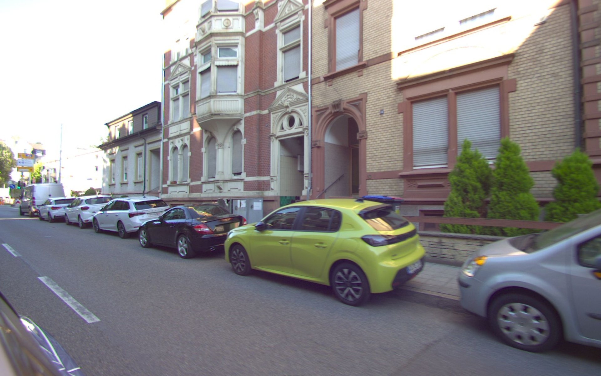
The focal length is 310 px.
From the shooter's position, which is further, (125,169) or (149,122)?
(125,169)

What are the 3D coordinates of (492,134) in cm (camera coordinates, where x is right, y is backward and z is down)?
(520, -827, -135)

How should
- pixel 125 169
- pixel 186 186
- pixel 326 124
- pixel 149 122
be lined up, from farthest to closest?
pixel 125 169, pixel 149 122, pixel 186 186, pixel 326 124

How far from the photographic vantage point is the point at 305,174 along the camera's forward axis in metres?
12.3

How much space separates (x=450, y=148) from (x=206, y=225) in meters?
6.96

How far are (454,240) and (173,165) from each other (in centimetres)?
1760

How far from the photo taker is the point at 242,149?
14620mm

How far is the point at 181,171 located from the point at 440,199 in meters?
15.3

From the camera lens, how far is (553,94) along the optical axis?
7.34 m

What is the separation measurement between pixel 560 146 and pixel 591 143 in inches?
22.7

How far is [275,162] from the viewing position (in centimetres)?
1355

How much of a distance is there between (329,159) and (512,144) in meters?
6.53

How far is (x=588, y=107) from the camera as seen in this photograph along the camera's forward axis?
267 inches

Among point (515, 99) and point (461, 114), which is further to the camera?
point (461, 114)

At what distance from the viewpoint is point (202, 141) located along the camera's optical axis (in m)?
17.0

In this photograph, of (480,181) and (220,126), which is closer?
(480,181)

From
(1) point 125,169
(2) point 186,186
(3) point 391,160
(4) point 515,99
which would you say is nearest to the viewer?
(4) point 515,99

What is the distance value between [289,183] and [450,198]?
25.5 feet

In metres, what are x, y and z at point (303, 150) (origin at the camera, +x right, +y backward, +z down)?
(0.37, -14.99, -1.68)

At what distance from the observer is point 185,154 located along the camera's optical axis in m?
19.1

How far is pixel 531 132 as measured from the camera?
7.58 m

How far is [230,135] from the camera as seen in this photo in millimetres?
15411

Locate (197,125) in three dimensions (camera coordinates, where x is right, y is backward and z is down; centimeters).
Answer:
(-515, -1642, -316)
